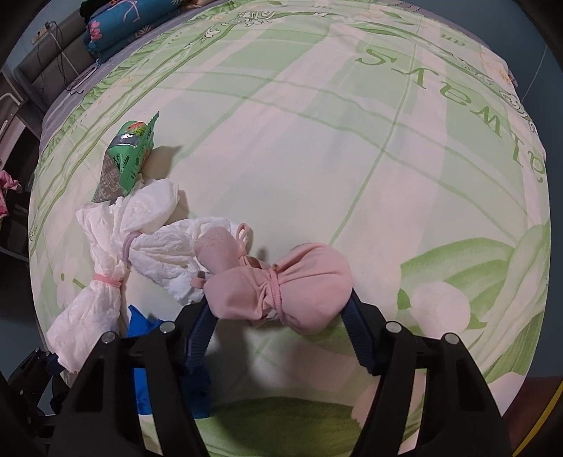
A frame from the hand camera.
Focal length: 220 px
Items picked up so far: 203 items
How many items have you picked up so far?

203 items

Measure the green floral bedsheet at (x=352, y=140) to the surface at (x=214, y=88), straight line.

Estimated: 0.183 meters.

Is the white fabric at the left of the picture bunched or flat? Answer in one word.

Bunched

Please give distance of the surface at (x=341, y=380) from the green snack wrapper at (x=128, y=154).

Roughly 0.212 meters.

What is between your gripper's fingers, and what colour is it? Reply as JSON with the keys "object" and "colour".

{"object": "bunched cloth", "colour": "pink"}

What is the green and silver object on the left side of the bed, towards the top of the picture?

A crumpled snack wrapper

